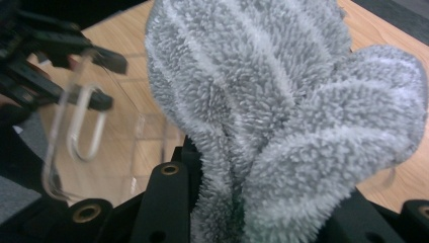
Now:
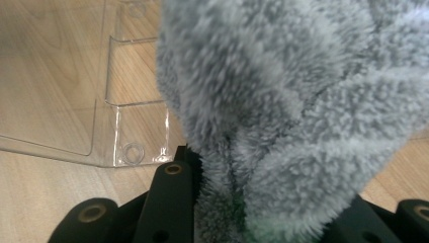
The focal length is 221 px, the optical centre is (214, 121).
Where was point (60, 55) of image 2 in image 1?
[122, 137]
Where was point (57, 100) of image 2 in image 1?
[121, 164]
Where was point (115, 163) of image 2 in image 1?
hidden
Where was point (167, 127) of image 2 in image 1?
hidden
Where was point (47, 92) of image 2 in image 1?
[115, 160]
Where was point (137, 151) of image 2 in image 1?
hidden
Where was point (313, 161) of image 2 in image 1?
moved
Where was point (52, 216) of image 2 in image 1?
hidden
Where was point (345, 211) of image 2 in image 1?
on the gripper
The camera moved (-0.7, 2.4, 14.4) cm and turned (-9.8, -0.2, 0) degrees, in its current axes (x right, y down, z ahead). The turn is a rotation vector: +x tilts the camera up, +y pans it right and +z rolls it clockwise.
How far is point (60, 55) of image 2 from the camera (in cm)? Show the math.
Match in image 1: (122, 137)
Lens distortion: small
With the camera's turn undone = (122, 137) rotated by (9.8, 0.2, 0) degrees = (123, 99)
Shift in x = 123 - 60 = 63 px
Pixels from centre = 123 - 214 = -91 px
Depth = (focal length * move right - pixels from centre * move ahead) / shift = (221 * (-0.7) - (-91) * 14.4) / 63 = (-154.7 - (-1310.4)) / 63 = 1155.7 / 63 = 18.3 cm
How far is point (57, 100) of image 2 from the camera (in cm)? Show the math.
Match in image 1: (121, 164)
Lens distortion: small
With the camera's turn undone = (121, 164) rotated by (9.8, 0.2, 0) degrees = (124, 126)
Shift in x = 124 - 57 = 67 px
Pixels from centre = 124 - 214 = -90 px
Depth = (focal length * move right - pixels from centre * move ahead) / shift = (221 * (-0.7) - (-90) * 14.4) / 67 = (-154.7 - (-1296)) / 67 = 1141.3 / 67 = 17.0 cm
